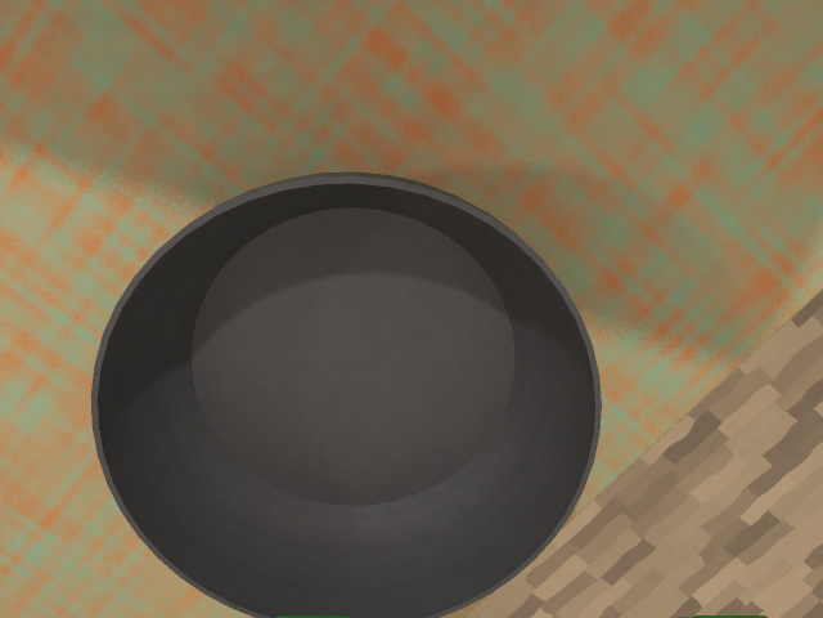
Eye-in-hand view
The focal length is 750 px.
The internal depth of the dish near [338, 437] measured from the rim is 3.6 cm.
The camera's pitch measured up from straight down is 19 degrees.
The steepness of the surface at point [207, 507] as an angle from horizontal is 67 degrees.
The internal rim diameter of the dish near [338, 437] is 11.4 cm.
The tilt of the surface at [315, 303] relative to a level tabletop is 0 degrees.
